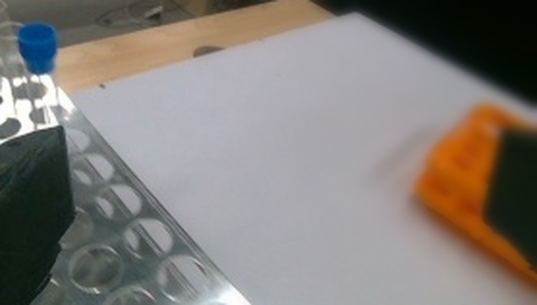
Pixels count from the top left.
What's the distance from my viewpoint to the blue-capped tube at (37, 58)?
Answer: 17.1 centimetres
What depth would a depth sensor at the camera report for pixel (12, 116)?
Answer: 20.2 centimetres
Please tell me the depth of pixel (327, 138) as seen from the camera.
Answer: 37.3 centimetres
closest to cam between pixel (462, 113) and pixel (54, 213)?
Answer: pixel (54, 213)
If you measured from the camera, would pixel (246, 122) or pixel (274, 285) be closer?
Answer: pixel (274, 285)
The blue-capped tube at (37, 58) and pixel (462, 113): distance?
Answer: 41.5 centimetres
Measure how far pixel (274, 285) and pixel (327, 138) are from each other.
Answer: 15.7 centimetres
